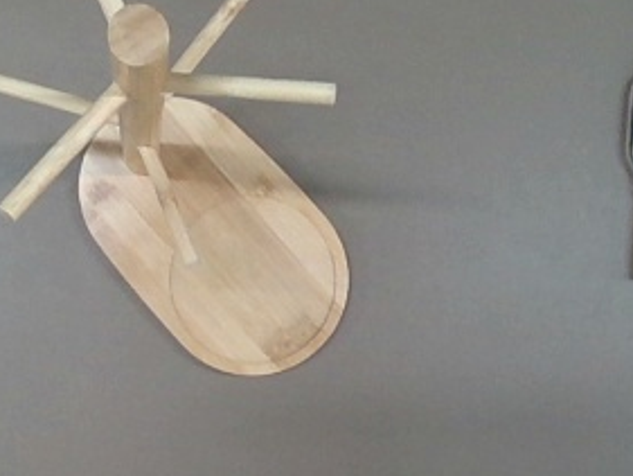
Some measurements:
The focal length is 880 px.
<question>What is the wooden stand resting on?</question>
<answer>a plain grey surface</answer>
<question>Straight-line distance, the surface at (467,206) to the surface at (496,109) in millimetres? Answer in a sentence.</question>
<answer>The actual distance between the surface at (467,206) and the surface at (496,109) is close to 75 mm.</answer>
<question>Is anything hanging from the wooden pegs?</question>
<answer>No, the pegs are empty.</answer>
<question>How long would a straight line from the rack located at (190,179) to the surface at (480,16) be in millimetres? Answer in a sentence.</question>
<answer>The 3D distance between the rack located at (190,179) and the surface at (480,16) comes to 247 mm.</answer>
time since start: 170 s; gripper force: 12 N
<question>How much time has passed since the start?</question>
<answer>170 s</answer>
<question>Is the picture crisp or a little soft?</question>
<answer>a little soft</answer>
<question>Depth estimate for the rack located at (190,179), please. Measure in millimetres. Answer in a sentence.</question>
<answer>The rack located at (190,179) is at a depth of 618 mm.</answer>
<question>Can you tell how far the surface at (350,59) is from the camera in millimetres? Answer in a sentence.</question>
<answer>The surface at (350,59) appears at a camera distance of 659 mm.</answer>
